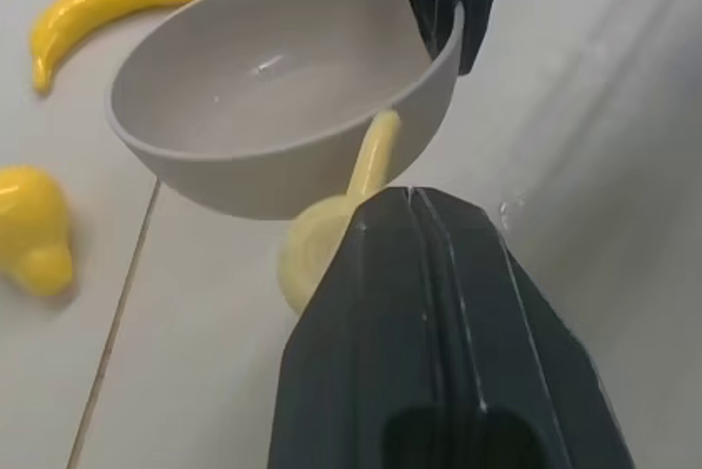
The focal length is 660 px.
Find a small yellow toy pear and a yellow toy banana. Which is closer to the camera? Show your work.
Small yellow toy pear: at (9, 227), depth: about 34.2 cm
Yellow toy banana: at (104, 10), depth: about 47.9 cm
Depths: 34.2 < 47.9
Closer: small yellow toy pear
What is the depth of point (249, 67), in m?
0.28
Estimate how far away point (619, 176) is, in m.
0.35
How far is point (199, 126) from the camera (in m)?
0.26
